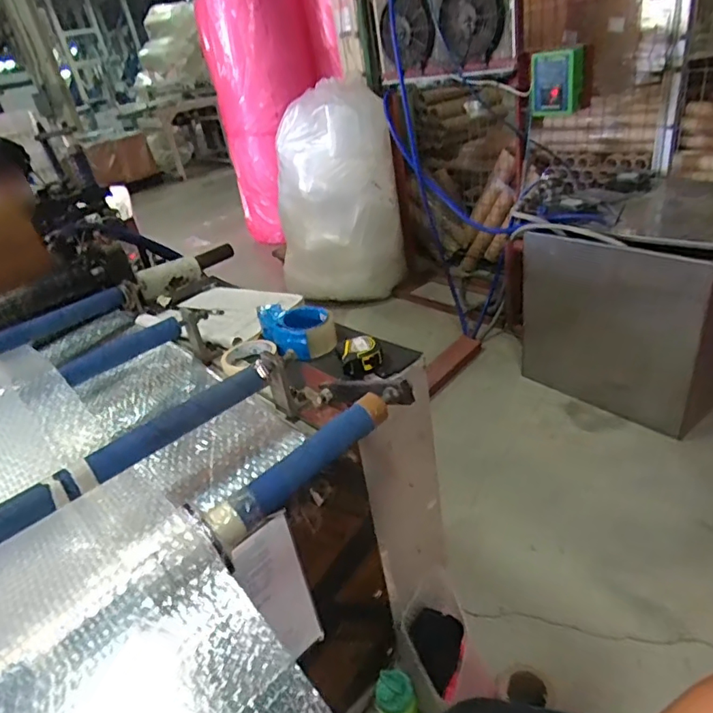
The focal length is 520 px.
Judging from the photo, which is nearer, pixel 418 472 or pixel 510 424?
pixel 418 472

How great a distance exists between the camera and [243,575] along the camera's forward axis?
0.657m

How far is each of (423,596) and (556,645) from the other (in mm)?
379

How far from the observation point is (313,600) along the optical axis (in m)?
0.789

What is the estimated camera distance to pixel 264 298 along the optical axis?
3.686ft

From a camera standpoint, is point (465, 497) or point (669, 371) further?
point (669, 371)

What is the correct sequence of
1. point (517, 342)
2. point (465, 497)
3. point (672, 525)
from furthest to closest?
1. point (517, 342)
2. point (465, 497)
3. point (672, 525)

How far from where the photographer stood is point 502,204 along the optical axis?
8.136 ft

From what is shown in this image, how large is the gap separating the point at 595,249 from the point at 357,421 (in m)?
1.237

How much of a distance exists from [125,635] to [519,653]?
1.021 metres

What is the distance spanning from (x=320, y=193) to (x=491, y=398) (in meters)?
1.164

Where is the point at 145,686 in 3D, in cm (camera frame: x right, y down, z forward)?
(-15.5, 24.3, 38.0)

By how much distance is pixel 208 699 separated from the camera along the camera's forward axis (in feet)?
1.258

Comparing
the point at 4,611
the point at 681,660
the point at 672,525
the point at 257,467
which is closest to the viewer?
the point at 4,611

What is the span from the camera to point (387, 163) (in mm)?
2542

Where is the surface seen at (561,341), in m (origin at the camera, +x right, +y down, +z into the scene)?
(0.790, -0.059, 1.995)

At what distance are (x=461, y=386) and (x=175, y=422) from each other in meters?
1.492

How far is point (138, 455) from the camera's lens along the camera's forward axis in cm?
59.7

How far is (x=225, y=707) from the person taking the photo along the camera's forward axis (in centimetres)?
38.3

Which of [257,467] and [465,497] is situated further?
[465,497]

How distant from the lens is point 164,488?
2.101 feet

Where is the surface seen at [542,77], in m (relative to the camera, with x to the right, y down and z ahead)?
(0.583, -0.872, 1.617)

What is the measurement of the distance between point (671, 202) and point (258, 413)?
1455 millimetres
